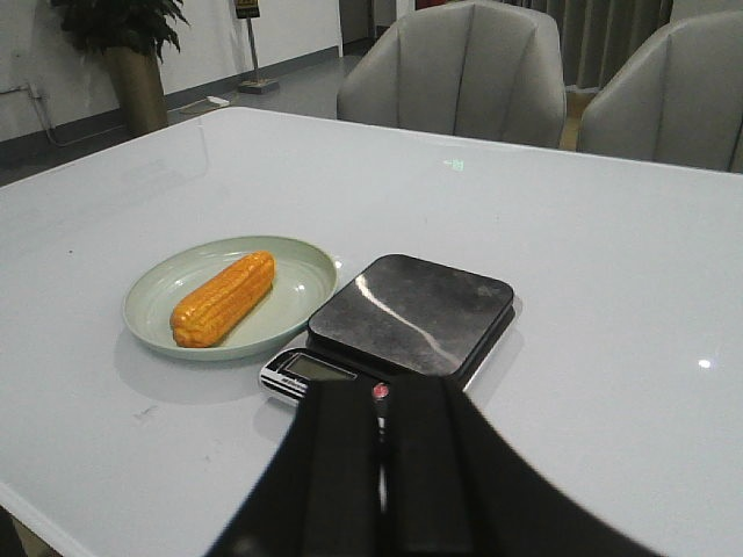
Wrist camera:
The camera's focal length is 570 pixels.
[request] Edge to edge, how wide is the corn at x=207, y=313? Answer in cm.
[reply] The corn at x=207, y=313: about 4.4 centimeters.
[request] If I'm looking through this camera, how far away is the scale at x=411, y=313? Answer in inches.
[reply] Depth: 18.4 inches.
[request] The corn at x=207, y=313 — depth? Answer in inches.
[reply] Roughly 19.0 inches from the viewpoint.
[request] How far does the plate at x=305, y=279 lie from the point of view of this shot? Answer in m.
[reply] 0.583 meters.
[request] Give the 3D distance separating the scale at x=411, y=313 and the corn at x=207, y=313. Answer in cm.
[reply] I'd say 17.2 centimeters.
